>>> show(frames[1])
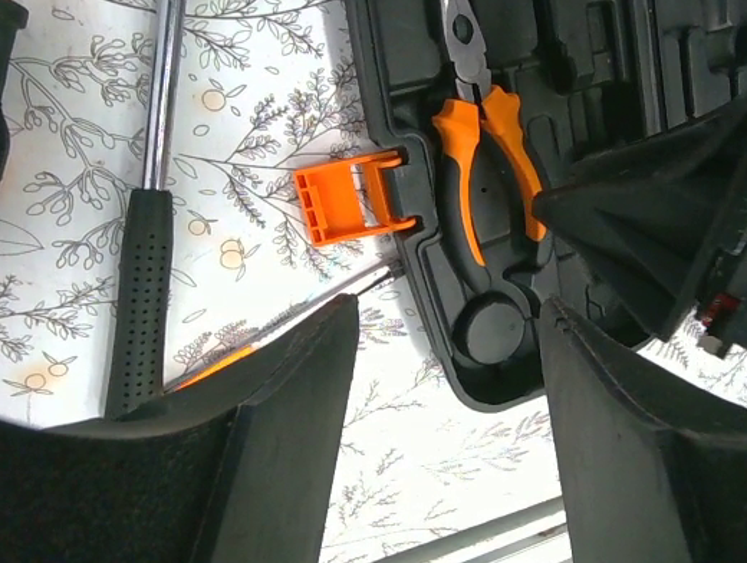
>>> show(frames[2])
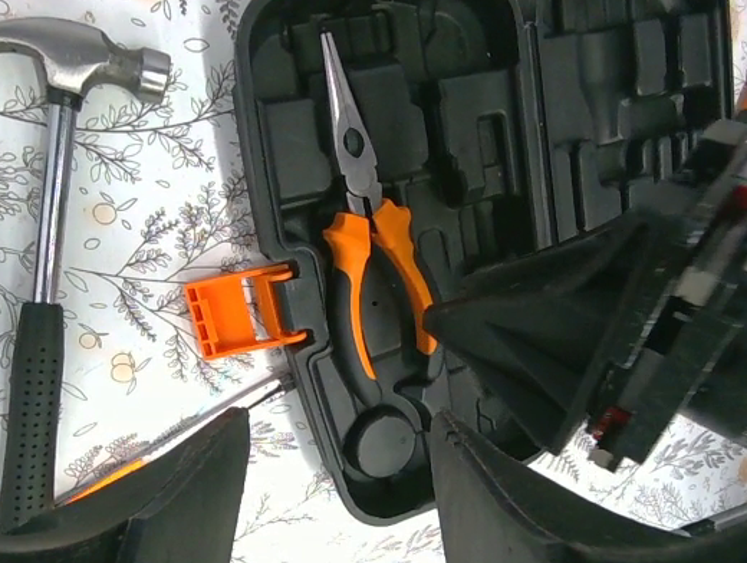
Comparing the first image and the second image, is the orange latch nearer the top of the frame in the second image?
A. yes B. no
B
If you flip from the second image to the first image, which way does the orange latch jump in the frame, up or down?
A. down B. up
B
